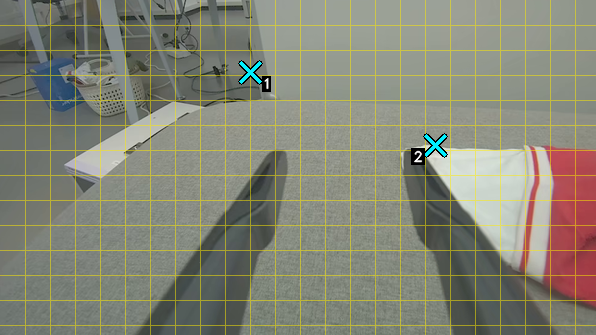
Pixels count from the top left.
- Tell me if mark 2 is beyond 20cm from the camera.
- yes
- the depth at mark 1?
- 155cm
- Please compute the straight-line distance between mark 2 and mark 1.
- 140cm
